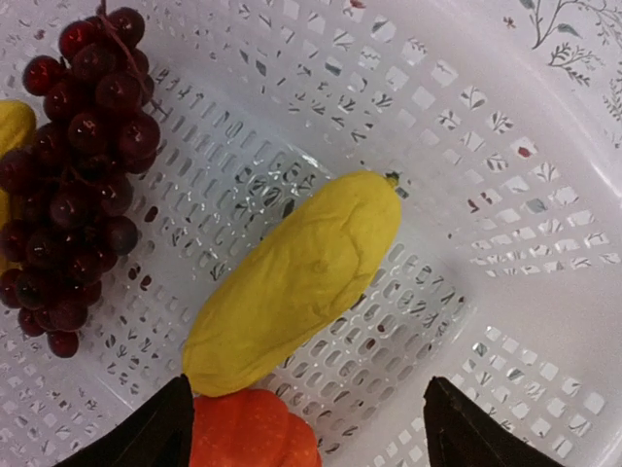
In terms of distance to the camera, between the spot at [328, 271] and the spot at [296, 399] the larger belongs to the spot at [296, 399].
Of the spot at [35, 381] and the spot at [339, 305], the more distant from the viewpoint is the spot at [35, 381].
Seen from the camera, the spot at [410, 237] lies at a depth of 16.9 cm.
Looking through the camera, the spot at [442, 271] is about 16.9 cm away.
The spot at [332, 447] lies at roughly 16.5 cm from the camera.
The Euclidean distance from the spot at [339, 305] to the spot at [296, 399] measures 8.5 cm.
